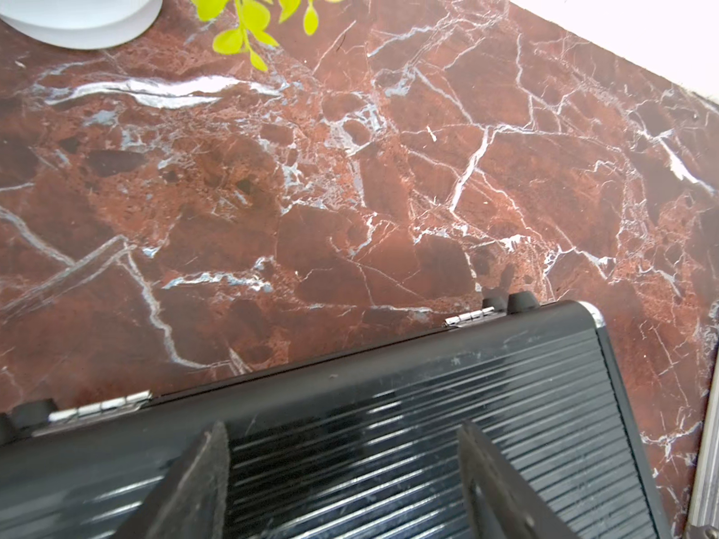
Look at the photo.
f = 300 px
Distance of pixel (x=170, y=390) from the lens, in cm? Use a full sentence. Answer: Relative to the camera, pixel (x=170, y=390) sits at a depth of 15 cm.
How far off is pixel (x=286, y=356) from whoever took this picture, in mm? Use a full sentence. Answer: Along the camera's viewing axis, pixel (x=286, y=356) is 171 mm out.
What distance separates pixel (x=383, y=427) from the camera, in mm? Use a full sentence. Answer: The camera sees pixel (x=383, y=427) at a depth of 117 mm.
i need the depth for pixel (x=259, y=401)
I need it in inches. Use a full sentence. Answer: The estimated depth of pixel (x=259, y=401) from the camera is 4 in.
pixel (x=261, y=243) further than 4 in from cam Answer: yes
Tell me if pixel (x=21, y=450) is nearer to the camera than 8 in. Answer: yes
